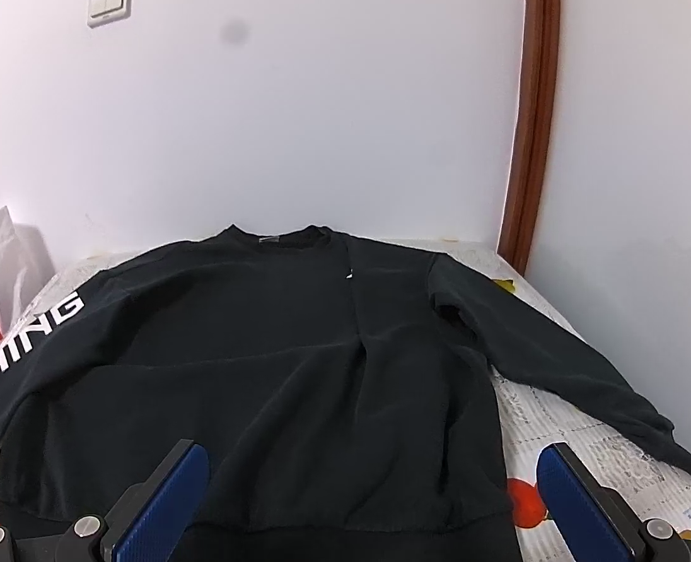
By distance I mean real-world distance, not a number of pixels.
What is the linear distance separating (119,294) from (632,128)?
801mm

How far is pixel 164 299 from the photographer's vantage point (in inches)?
20.45

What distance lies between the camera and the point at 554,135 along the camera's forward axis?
0.654 metres

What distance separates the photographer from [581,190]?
1.953 ft

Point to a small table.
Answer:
(674,509)

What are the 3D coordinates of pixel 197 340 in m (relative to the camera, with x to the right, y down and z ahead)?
(-0.183, 0.069, 0.453)

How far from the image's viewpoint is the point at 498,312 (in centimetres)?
53.9

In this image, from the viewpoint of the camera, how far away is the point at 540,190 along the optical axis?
72.7 centimetres

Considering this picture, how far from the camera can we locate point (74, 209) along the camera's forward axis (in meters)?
0.650

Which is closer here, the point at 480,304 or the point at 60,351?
the point at 60,351

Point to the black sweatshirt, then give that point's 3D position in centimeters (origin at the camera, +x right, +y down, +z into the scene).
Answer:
[265,402], at (-7.8, 11.4, 35.7)

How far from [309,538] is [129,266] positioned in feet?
1.768

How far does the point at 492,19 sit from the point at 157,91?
0.633 metres

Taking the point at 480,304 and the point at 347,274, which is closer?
the point at 480,304

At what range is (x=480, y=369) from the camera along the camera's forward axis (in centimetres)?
38.7

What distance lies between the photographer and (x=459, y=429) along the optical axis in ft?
1.049

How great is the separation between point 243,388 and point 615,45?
746 mm

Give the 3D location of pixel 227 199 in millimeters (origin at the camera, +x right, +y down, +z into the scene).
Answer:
(-220, -155, 699)

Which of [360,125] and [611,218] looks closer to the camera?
[611,218]
